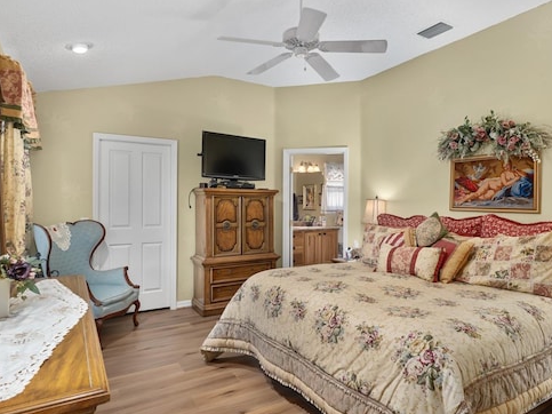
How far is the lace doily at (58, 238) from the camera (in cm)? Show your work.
Opposite edges: (54, 224), (67, 250)
Physical span ≈ 29.1 cm
Span in pixels = √((67 - 54)² + (250 - 224)²) = 29 px
Focal length ≈ 380 px
Distance = focal length × physical span / span in pixels = 380 × 29.1 / 29 = 381.3 cm
